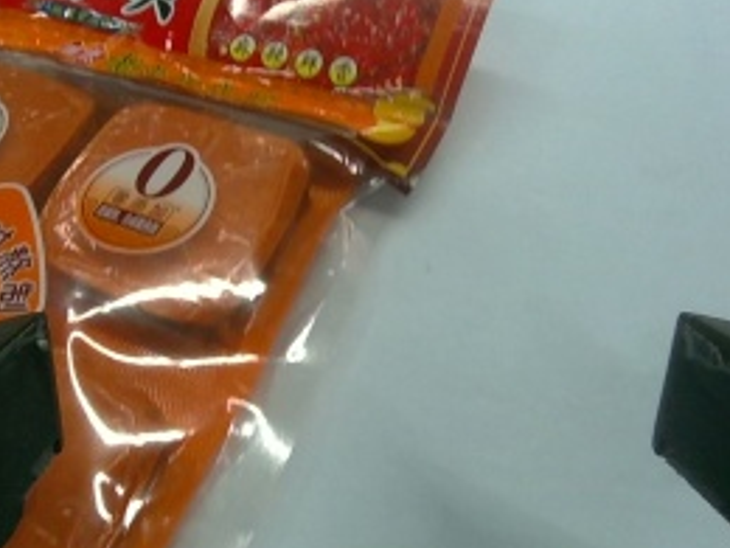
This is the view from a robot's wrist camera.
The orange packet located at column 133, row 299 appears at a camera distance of 14.9 centimeters.
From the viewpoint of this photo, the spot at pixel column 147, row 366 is 14.6 centimeters away.
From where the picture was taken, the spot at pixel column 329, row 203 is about 18.3 centimeters away.
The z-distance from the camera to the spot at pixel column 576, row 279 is 18.7 centimeters.
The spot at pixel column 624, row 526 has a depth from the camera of 15.0 centimeters.
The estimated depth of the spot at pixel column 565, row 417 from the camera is 16.3 centimeters.
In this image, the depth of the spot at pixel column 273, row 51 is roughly 19.8 centimeters.
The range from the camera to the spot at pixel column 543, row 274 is 18.7 centimeters.
